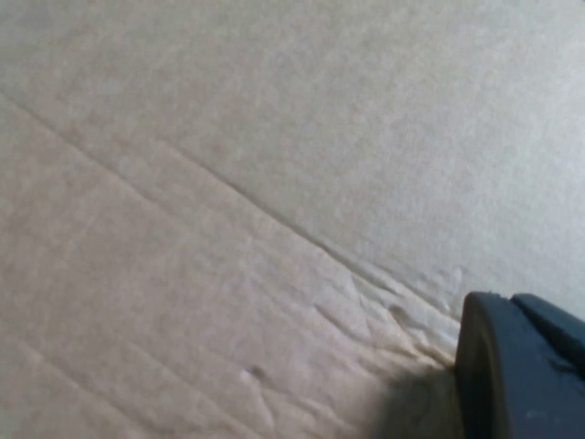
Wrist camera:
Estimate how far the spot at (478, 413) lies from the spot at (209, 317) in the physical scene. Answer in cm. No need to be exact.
6 cm

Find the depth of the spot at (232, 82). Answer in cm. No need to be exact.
14 cm

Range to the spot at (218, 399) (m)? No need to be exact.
0.11 m

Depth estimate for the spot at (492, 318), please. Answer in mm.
104 mm

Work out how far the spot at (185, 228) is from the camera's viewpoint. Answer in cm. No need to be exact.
12 cm

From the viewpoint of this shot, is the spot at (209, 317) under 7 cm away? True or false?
false

